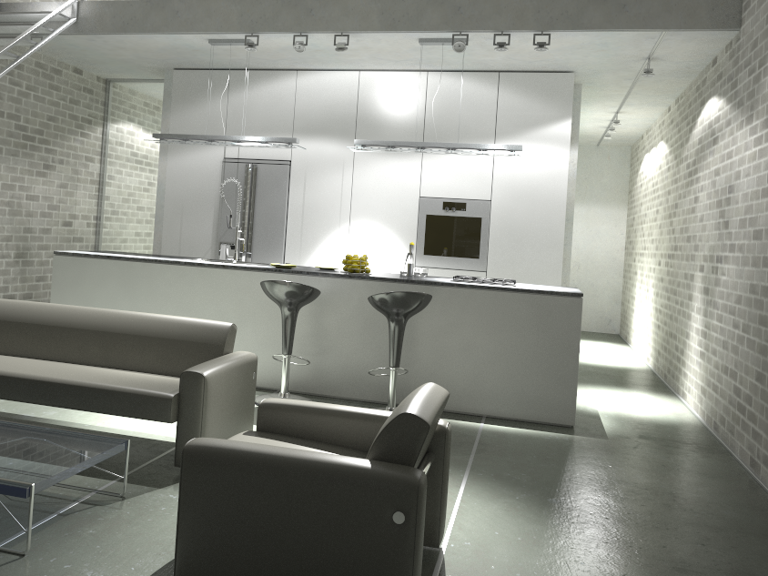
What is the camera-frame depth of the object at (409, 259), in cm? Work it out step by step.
Opposite edges: (410, 242), (409, 277)
Physical size parallel to the image plane: about 29.0 cm
Size in the image = sqrt((410 - 409)^2 + (277 - 242)^2) = 35 px
Focal length: about 810 px
Distance = focal length * physical size / size in the image = 810 * 29.0 / 35 = 671.1 cm
